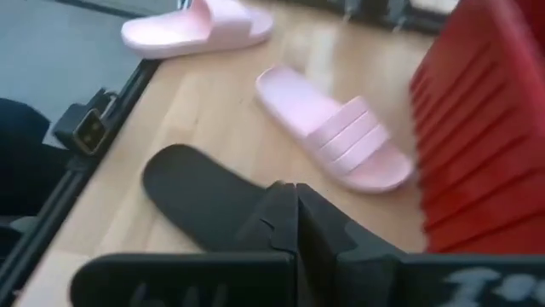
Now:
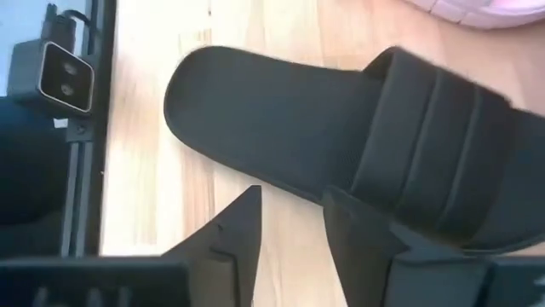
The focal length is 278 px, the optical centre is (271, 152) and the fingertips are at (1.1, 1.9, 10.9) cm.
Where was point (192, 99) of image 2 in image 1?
[163, 171]
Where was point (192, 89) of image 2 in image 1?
[165, 165]
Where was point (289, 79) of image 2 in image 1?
[222, 180]
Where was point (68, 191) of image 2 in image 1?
[49, 198]
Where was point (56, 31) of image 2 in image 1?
[99, 103]
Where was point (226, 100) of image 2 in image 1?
[183, 179]
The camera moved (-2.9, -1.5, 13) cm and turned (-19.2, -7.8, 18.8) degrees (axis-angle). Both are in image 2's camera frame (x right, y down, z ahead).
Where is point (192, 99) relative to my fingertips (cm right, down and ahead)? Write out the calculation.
In image 1: (163, 171)
Lens distortion: small
Without the rotation = (163, 171) rotated by (19.2, 7.8, -18.8) degrees = (199, 106)
Parallax in x = 199 - 192 = 7 px, too small to triangulate
Estimated depth: about 19.5 cm
Right of the camera = (x - centre x) * depth / focal length = (192 - 271) * 19.5 / 278 = -5.5 cm
Down from the camera = (y - centre y) * depth / focal length = (99 - 152) * 19.5 / 278 = -3.7 cm
Offset = (right, down, depth) - fingertips = (-5.5, -3.7, 19.5) - (1.1, 1.9, 10.9) = (-6.6, -5.6, 8.6) cm
Between the fingers? no
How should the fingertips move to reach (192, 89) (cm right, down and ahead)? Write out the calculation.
In image 1: (165, 165)
Lens distortion: small, but the shift is too small to rely on once the turn is undone
Estimated depth: about 19.6 cm
Right of the camera = (x - centre x) * depth / focal length = (192 - 271) * 19.6 / 278 = -5.6 cm
Down from the camera = (y - centre y) * depth / focal length = (89 - 152) * 19.6 / 278 = -4.4 cm
Offset = (right, down, depth) - fingertips = (-5.6, -4.4, 19.6) - (1.1, 1.9, 10.9) = (-6.7, -6.3, 8.7) cm
Between the fingers? no
